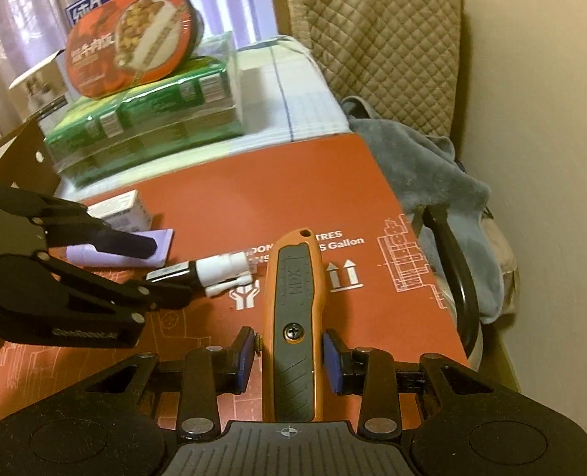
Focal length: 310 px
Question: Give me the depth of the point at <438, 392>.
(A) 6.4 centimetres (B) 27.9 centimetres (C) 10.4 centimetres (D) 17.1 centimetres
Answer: A

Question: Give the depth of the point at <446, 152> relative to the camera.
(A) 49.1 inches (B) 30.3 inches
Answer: B

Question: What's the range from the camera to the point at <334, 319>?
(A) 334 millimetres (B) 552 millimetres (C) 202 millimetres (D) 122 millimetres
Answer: C

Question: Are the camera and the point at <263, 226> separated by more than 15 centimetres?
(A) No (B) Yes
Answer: B

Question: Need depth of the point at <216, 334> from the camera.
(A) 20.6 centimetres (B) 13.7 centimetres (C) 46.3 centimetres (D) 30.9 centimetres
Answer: A

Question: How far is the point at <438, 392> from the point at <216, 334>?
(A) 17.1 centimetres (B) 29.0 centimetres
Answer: A

